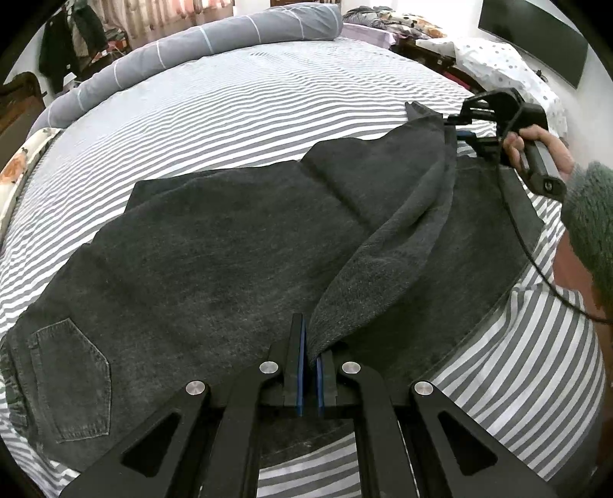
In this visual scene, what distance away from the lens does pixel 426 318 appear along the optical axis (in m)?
0.153

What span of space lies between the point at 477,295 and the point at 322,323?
0.159m

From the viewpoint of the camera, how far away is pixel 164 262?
150 mm

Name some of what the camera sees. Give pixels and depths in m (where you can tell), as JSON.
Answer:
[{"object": "striped bed", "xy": [238, 100], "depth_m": 0.317}, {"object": "rolled grey duvet", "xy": [215, 38]}, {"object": "dark grey pants", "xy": [199, 261], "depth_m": 0.158}]

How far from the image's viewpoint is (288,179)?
206 mm

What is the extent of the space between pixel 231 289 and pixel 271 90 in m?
0.363

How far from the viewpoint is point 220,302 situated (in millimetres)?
152

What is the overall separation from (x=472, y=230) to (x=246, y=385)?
249 millimetres

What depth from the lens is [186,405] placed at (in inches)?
2.15

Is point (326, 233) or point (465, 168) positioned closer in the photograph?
point (326, 233)

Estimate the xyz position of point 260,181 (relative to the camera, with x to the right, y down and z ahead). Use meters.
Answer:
(-0.041, -0.067, 0.196)

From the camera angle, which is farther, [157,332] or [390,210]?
[390,210]

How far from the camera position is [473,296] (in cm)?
17.0

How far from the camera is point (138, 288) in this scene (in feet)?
0.461

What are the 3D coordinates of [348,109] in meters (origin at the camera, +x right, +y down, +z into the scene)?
(0.061, -0.224, 0.300)

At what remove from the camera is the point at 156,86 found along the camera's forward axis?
1.455ft

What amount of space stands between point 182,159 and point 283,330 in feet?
0.745

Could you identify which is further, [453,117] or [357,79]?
[357,79]
